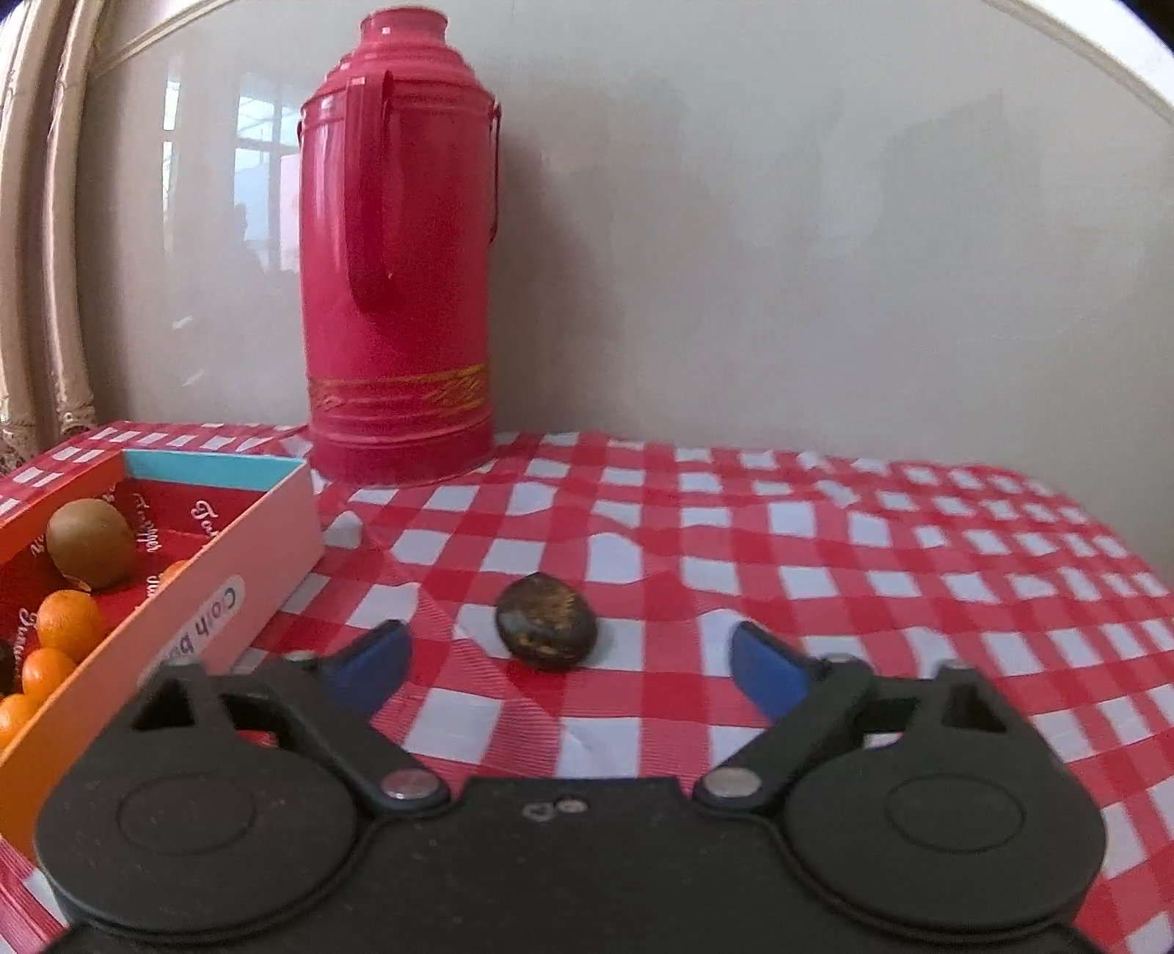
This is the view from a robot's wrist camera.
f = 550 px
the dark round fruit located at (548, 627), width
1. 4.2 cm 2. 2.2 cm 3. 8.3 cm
1
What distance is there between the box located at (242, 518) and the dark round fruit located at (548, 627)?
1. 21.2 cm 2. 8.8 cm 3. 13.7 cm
3
